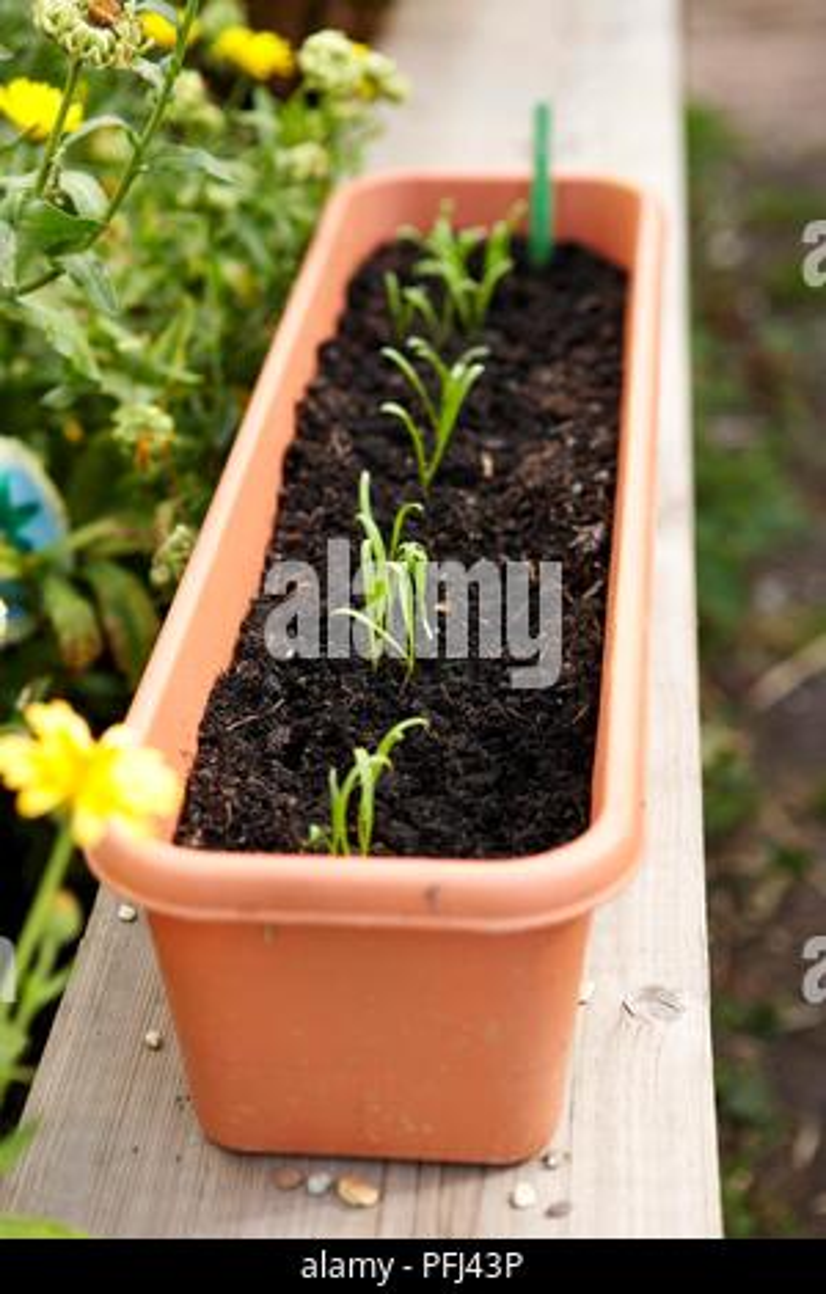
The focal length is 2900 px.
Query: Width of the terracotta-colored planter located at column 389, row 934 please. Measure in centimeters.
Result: Around 18.5 cm.
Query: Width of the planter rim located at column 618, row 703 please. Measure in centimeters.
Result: Around 16.9 cm.
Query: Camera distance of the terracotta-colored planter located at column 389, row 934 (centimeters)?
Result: Around 102.3 cm.
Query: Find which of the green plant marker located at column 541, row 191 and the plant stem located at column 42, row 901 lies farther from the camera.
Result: The green plant marker.
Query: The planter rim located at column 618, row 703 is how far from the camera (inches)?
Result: Around 42.9 in.
